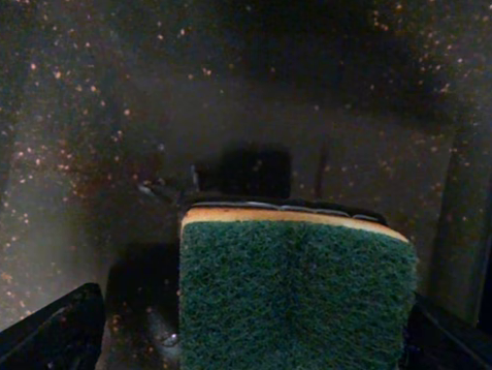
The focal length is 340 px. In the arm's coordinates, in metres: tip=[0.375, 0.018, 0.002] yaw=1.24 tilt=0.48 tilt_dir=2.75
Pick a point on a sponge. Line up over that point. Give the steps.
Sponge: at (294, 287)
Going straight down, the gripper lands at: (241, 303)
Gap right in the image: about 0.011 m
Gap up in the image: about 0.011 m
Image right, in the arm's axes = (cos(yaw), sin(yaw)) = (cos(1.24), sin(1.24)) = (0.325, 0.946)
Image up, in the arm's axes = (-sin(yaw), cos(yaw)) = (-0.946, 0.325)
Move = gap right * image right + gap up * image up = 0.011 * (0.325, 0.946) + 0.011 * (-0.946, 0.325) = (-0.007, 0.014) m
Target = tip + move = (0.375, 0.018) + (-0.007, 0.014) = (0.368, 0.032) m
Distance to move = sqrt((-0.007)^2 + 0.014^2) = 0.016 m
Lined up before moving (within 0.02 m)? 0.016 < 0.02, so yes
